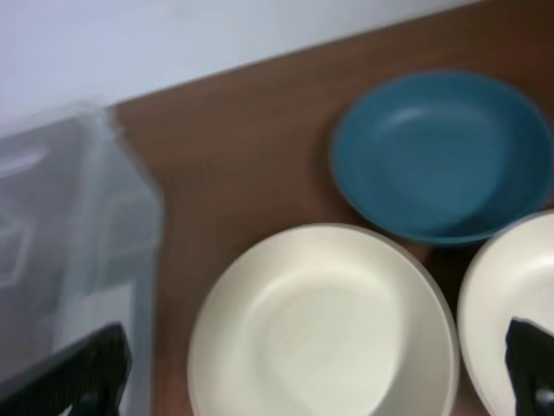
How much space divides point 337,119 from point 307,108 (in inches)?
1.82

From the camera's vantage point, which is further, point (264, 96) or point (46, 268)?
point (264, 96)

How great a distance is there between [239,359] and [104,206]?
26.2 centimetres

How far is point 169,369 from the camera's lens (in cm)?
35.3

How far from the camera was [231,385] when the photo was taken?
312mm

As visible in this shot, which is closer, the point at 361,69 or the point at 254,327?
the point at 254,327

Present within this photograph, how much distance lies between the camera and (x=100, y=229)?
45.3cm

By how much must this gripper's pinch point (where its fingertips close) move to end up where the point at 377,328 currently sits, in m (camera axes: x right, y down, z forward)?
(0.080, 0.070, 0.225)

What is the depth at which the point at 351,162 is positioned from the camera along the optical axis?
15.15 inches

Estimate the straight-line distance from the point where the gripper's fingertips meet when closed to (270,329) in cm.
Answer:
25.9

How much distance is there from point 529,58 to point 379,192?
26.7 cm

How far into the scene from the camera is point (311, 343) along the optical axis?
328 mm

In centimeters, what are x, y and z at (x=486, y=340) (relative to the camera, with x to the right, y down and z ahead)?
(16.9, 10.7, 28.8)

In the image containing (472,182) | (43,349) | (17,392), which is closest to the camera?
(17,392)

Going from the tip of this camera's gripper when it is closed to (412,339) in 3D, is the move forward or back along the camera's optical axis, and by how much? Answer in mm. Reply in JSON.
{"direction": "forward", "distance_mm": 206}

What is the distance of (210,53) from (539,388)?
0.548 metres

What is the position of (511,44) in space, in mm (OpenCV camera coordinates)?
(300, -209, 450)

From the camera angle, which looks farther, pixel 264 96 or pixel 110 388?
pixel 264 96

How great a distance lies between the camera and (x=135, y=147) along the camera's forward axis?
519mm

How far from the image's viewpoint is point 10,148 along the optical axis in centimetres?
38.6

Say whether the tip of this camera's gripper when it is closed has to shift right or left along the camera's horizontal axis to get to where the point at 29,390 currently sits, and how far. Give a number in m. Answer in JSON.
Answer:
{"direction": "left", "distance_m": 0.050}

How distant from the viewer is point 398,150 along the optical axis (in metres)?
0.407

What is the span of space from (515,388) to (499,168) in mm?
334

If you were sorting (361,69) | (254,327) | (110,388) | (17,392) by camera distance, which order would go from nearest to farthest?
(17,392)
(110,388)
(254,327)
(361,69)

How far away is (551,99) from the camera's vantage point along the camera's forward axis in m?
0.394

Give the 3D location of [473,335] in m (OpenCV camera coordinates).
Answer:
(0.152, 0.099, 0.276)

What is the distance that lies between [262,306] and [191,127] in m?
0.277
